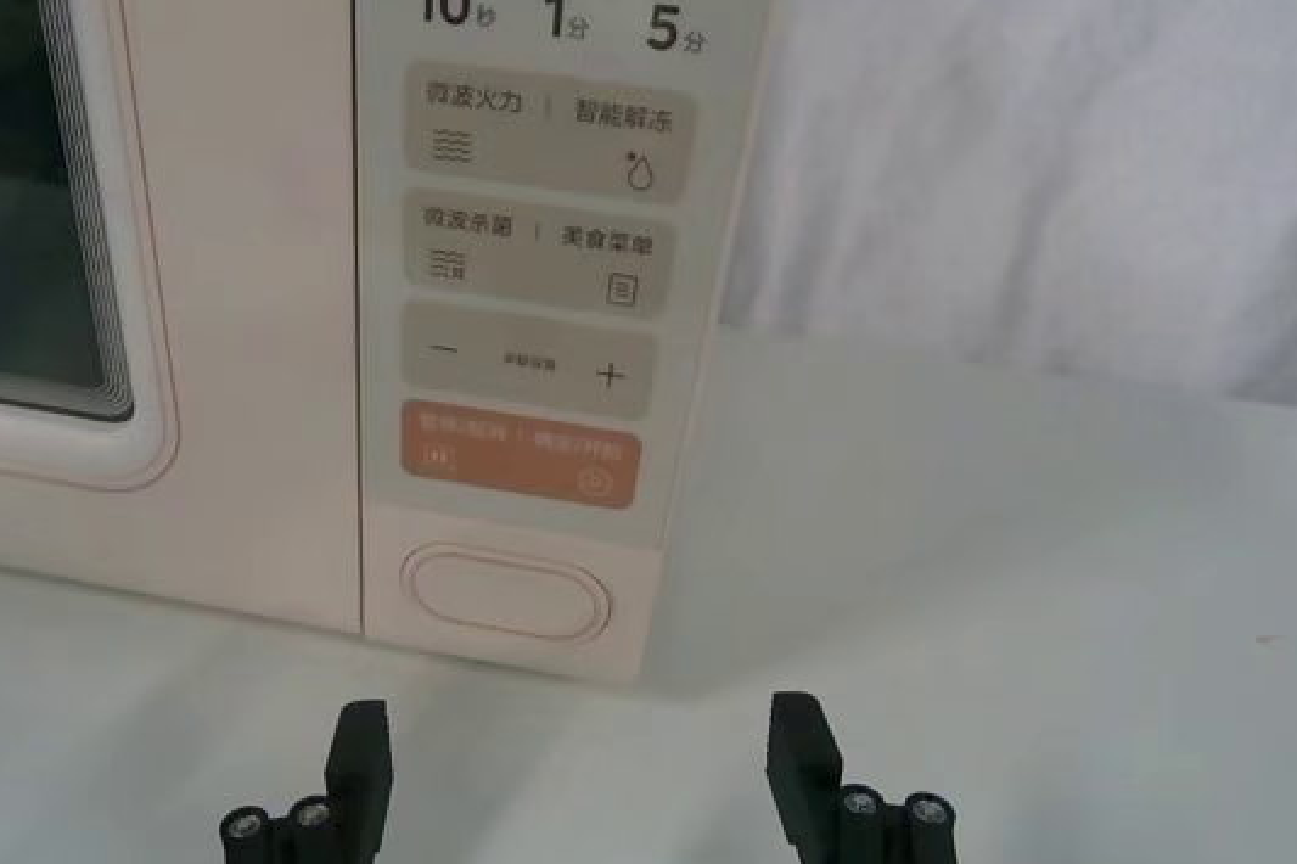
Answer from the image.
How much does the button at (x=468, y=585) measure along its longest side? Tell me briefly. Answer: A ruler laid along the button at (x=468, y=585) would read about 5.8 centimeters.
